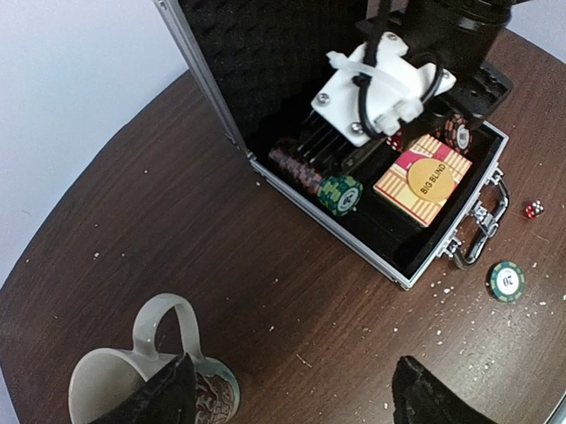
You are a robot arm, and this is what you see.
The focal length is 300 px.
Q1. How much further along its pointing direction must the tool tip go to reach the level of the white patterned ceramic mug at pixel column 212, row 388?
[1] 0.105 meters [2] 0.159 meters [3] 0.241 meters [4] 0.069 meters
A1. [4] 0.069 meters

Q2. From the wrist camera's point of view, how high or low is the white patterned ceramic mug at pixel column 212, row 388 relative to the gripper's aim?
[1] 0.119 meters down [2] 0.119 meters up
A2. [1] 0.119 meters down

Q3. my fingertips and the small silver aluminium briefcase at pixel column 354, row 243, less than 0.3 meters apart?
[1] Yes [2] No
A3. [1] Yes

Q4. Which way must you shift to be aligned with the white patterned ceramic mug at pixel column 212, row 388: left or right?
[1] left [2] right
A4. [1] left

